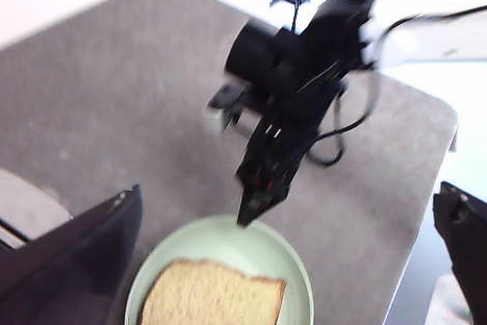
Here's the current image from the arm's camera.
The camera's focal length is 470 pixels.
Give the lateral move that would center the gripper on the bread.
1.8 cm left
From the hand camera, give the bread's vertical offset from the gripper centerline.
0.2 cm down
